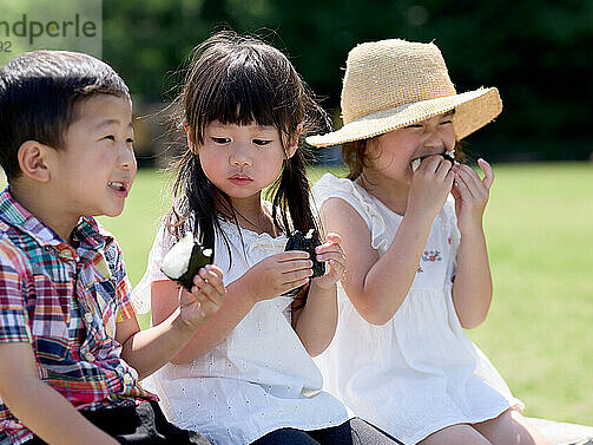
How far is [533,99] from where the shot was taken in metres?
41.0

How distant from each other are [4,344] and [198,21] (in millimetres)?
42469

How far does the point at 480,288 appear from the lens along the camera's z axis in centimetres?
340

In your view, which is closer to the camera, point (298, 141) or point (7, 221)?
point (7, 221)

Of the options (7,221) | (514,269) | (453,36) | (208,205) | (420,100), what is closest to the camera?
(7,221)

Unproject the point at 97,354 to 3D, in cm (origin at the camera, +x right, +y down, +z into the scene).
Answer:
(-54, 36, 239)

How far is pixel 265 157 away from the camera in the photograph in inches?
111

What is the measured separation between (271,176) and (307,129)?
398mm

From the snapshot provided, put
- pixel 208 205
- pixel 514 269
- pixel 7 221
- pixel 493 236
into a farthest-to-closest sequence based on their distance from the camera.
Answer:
pixel 493 236
pixel 514 269
pixel 208 205
pixel 7 221

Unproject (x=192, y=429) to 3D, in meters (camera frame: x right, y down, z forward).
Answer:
(-0.31, 0.62, 2.64)

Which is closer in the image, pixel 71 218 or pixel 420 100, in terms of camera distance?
pixel 71 218

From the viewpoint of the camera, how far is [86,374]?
2.28 m

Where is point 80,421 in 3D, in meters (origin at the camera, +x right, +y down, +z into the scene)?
(-0.51, 0.47, 2.10)

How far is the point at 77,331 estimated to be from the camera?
2.29 meters

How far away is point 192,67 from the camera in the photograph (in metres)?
2.94

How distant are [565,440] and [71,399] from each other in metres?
1.89

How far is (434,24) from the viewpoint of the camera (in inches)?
1605

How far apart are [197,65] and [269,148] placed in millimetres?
375

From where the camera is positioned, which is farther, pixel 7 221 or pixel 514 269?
pixel 514 269

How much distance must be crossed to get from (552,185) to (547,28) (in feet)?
67.5

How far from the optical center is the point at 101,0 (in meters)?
43.0

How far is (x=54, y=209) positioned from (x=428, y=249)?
163 centimetres

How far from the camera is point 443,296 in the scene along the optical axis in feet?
11.3
